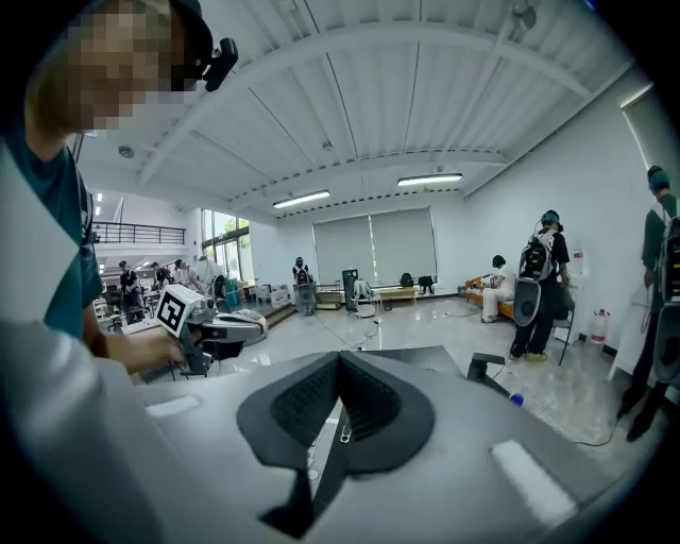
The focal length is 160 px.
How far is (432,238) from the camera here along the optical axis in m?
4.344

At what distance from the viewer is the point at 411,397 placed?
0.069m

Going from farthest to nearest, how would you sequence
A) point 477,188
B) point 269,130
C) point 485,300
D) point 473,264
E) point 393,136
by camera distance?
point 473,264, point 477,188, point 485,300, point 393,136, point 269,130

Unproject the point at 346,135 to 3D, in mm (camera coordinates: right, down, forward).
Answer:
(107, -1863, 1816)

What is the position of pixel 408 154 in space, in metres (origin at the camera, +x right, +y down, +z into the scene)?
(1.169, -1.969, 2.235)

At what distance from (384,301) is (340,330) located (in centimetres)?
177.0

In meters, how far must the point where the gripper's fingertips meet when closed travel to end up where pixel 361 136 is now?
2.629

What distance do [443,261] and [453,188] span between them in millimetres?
2151

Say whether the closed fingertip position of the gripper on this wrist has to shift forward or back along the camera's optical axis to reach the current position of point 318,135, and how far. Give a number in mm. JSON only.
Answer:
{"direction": "forward", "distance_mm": 1676}

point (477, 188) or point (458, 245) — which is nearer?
point (477, 188)

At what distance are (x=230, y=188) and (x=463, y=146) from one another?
4362mm

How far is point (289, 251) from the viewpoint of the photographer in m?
5.194

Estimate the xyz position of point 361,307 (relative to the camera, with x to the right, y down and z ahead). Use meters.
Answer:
(0.532, 0.853, 3.699)

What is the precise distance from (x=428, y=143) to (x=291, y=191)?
2.795 m

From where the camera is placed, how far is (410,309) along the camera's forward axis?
372.9cm

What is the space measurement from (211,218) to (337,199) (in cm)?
637.9

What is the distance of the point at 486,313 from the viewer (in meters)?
2.300

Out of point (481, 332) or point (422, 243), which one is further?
point (422, 243)

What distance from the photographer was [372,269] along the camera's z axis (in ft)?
15.678

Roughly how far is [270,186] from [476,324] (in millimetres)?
4705

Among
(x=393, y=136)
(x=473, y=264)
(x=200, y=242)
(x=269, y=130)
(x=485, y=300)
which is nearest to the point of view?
(x=269, y=130)

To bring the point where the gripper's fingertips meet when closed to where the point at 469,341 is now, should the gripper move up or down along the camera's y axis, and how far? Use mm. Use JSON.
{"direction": "down", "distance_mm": 978}

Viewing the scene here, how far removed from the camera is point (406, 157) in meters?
2.251

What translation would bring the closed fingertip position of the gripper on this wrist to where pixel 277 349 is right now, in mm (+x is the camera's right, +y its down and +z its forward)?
(-1033, 1269, 2375)

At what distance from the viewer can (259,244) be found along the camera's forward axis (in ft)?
17.803

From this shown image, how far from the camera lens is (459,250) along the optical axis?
401.5 centimetres

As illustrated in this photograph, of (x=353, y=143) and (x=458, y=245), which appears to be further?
(x=458, y=245)
